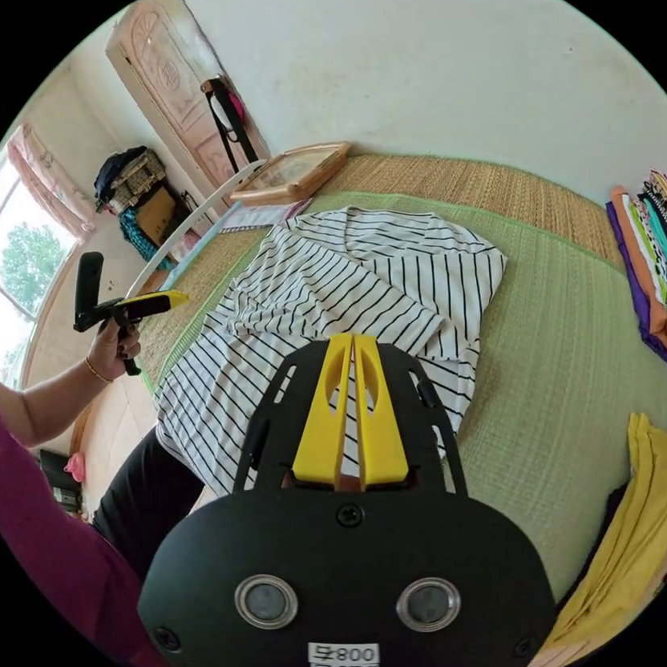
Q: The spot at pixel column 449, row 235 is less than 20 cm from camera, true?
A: no
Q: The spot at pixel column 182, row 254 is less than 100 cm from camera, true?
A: no
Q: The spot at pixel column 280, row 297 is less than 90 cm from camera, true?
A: yes
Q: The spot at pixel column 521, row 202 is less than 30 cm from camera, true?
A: no
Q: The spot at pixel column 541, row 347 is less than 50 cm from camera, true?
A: yes
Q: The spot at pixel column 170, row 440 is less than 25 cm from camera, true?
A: no
